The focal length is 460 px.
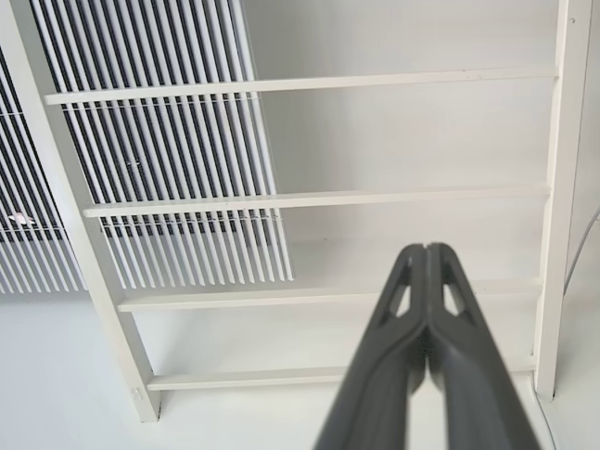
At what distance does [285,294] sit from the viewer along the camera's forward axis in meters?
0.924

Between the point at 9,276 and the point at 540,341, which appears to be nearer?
the point at 540,341

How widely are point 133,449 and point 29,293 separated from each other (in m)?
0.496

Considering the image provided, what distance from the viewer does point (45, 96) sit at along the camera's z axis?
2.755ft

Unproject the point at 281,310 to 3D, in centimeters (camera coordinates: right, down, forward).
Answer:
(-3.5, 19.2, 107.0)

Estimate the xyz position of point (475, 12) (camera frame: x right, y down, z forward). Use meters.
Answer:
(0.339, -0.421, 0.827)

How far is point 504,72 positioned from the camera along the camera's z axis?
0.641 m

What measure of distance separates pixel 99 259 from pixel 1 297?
528 mm

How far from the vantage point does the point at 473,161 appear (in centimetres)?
95.0

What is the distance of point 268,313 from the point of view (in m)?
1.074

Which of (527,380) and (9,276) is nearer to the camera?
(527,380)

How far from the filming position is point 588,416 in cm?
82.6

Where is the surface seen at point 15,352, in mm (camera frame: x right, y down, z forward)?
(-663, 302, 1249)

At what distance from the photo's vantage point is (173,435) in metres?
1.073

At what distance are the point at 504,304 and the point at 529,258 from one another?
150 millimetres

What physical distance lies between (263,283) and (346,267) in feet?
0.628

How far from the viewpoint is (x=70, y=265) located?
125.2 cm

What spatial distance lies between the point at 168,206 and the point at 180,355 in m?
0.363

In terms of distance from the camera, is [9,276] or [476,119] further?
[9,276]

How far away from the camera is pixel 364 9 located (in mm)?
879

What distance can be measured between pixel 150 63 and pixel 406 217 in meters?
0.592
